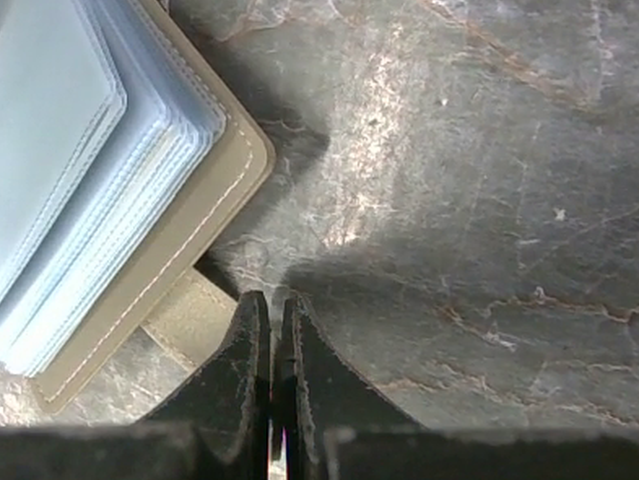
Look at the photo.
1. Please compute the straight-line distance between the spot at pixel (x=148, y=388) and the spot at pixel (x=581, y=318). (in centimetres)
Approx. 12.1 centimetres
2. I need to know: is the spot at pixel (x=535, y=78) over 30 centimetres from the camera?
Nope
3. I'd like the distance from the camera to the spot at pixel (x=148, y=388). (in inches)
Approx. 7.3 inches
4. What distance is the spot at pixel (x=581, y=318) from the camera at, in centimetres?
Approx. 12.7 centimetres
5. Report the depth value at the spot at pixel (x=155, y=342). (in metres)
Approx. 0.177 metres
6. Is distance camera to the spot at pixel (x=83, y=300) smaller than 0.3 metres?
Yep
